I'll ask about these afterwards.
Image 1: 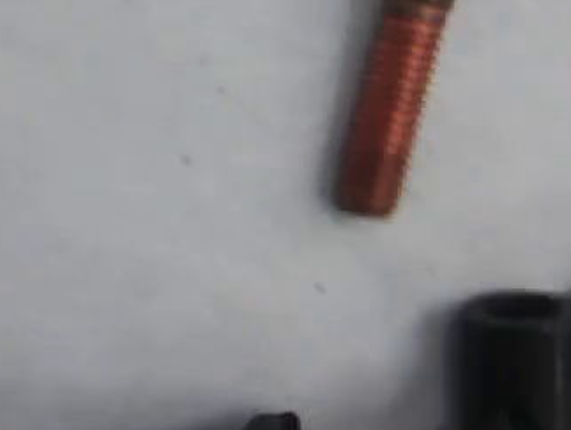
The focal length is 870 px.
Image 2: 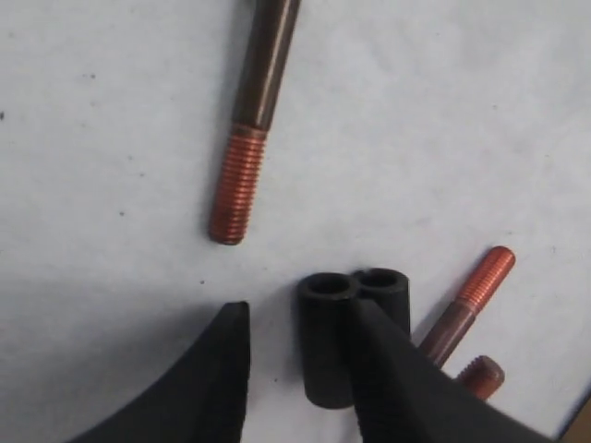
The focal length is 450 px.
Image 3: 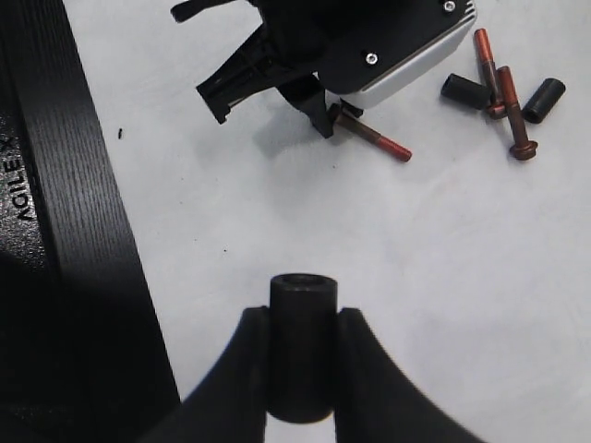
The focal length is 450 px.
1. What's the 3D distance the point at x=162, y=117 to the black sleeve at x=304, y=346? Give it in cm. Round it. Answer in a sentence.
Measured in 3D, the distance from the point at x=162, y=117 to the black sleeve at x=304, y=346 is 29 centimetres.
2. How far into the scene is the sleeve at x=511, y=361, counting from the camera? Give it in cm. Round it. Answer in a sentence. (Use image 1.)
The sleeve at x=511, y=361 has a depth from the camera of 12 centimetres.
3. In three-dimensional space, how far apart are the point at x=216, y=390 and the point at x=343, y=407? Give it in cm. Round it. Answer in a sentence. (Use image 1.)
Going straight from the point at x=216, y=390 to the point at x=343, y=407 covers 2 centimetres.
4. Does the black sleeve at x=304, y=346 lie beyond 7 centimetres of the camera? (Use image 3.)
yes
